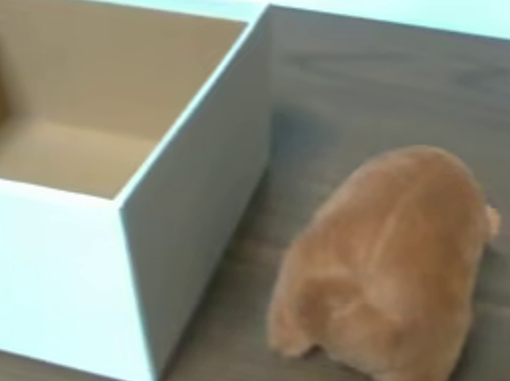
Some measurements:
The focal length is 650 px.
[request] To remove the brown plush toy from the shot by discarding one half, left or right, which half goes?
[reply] right
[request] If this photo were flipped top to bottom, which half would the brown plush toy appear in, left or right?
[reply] right
